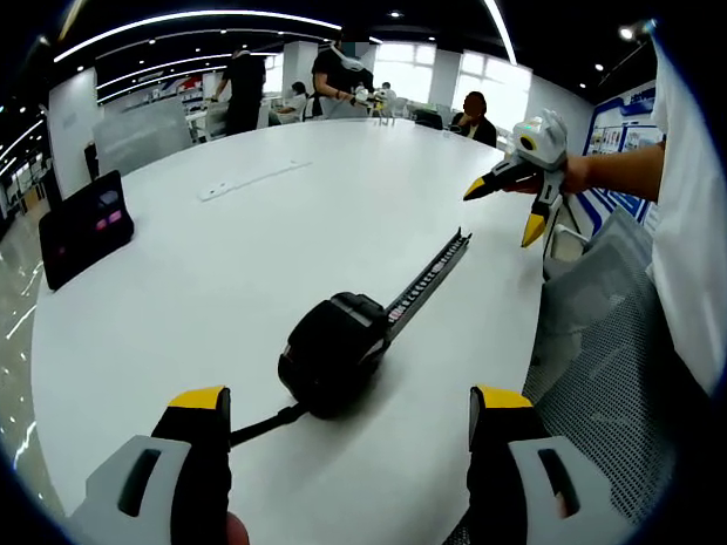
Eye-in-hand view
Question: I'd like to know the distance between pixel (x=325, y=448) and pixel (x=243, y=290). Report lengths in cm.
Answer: 18.8 cm

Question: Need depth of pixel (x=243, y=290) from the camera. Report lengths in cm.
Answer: 25.7 cm

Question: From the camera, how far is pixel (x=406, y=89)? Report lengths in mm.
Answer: 4614 mm

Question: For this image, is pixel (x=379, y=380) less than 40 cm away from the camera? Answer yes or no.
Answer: yes

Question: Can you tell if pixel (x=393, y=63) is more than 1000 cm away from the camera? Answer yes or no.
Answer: no

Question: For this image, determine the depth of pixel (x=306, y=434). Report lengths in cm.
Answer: 15.9 cm

